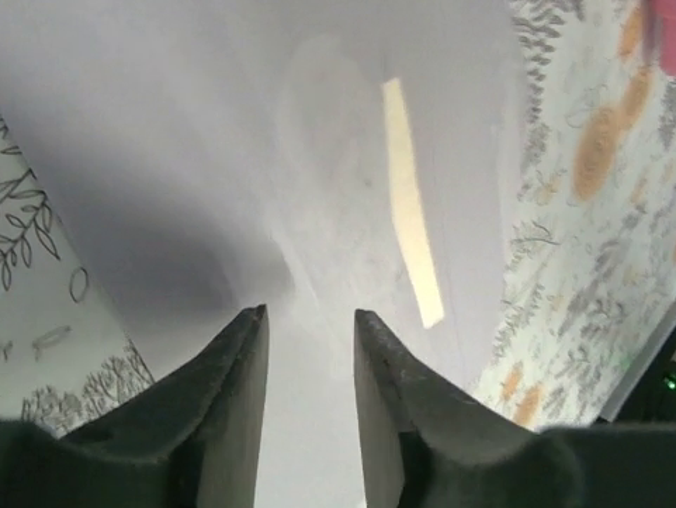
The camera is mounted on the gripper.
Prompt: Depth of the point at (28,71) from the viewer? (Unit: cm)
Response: 10.3 cm

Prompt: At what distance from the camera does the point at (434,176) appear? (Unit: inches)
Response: 7.9 in

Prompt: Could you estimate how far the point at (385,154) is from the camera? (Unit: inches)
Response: 7.1 in

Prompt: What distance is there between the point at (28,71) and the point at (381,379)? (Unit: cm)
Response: 8.1 cm

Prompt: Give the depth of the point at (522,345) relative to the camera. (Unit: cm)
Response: 30.2 cm

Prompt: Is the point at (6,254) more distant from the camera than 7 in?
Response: no

